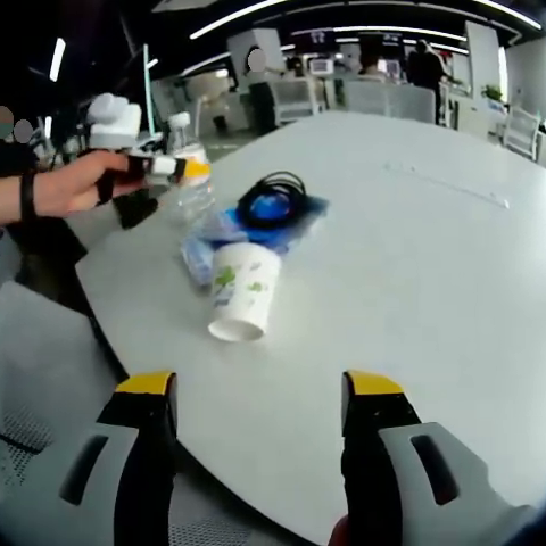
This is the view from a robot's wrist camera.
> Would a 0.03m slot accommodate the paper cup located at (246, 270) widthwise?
no
